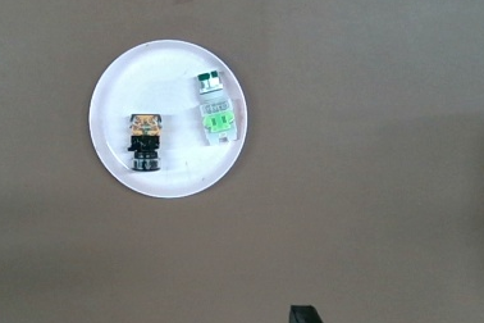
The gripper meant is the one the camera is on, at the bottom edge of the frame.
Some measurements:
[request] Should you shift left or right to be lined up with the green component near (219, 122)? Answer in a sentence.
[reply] Horizontally, the green component near (219, 122) is offset from the gripper to the right.
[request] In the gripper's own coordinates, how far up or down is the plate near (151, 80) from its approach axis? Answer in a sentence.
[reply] The TCP, moving up or down in the gripper's own frame to center on the plate near (151, 80), needs to go 3.3 inches up.
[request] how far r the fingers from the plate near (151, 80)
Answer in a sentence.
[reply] The gap from the gripper tips to the plate near (151, 80) is around 17.5 inches.
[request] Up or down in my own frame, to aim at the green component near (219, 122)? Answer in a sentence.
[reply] To face the green component near (219, 122) head-on, the arm should shift in its camera frame up.
